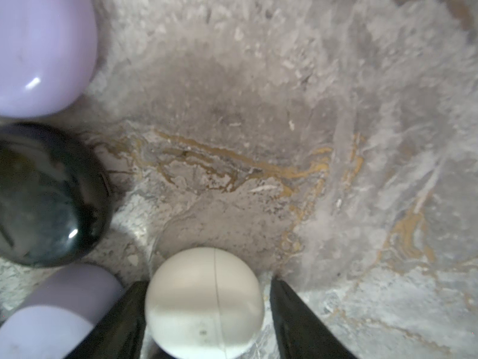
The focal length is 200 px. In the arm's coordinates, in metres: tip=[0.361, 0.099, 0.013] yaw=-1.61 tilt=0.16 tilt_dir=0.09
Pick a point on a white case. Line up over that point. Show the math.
White case: at (205, 307)
Spot straight below the gripper: (212, 291)
Offset right in the picture ≈ -0.003 m
Offset up in the picture ≈ 0.013 m (measured in the arm's xy plane; from this camera angle, the point appears below the landing spot)
Picture right, in the arm's axes = (cos(yaw), sin(yaw)) = (cos(-1.61), sin(-1.61)) = (-0.039, -0.999)
Picture up, in the arm's axes = (-sin(yaw), cos(yaw)) = (0.999, -0.039)
Move = offset right × picture right + offset up × picture up = -0.003 × (-0.039, -0.999) + 0.013 × (0.999, -0.039) = (0.013, 0.002) m
New position = tip + move = (0.361, 0.099) + (0.013, 0.002) = (0.374, 0.101) m
Distance to move = √(0.013² + 0.002²) = 0.013 m
Lined up already (within 0.02 m)? 0.013 < 0.02, so yes
